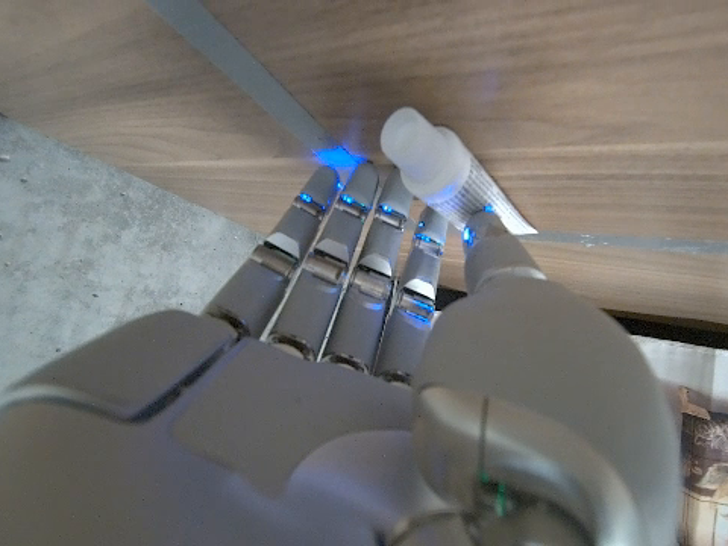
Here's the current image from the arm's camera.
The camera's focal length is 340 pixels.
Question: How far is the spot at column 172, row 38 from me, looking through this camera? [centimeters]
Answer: About 11.8 cm

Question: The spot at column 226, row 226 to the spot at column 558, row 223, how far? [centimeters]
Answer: About 33.4 cm

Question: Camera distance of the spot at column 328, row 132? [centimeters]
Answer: About 14.6 cm

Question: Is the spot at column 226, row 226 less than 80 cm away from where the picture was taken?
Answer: Yes

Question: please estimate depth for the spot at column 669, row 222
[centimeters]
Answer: About 14.1 cm

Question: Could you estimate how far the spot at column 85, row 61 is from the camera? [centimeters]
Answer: About 14.5 cm

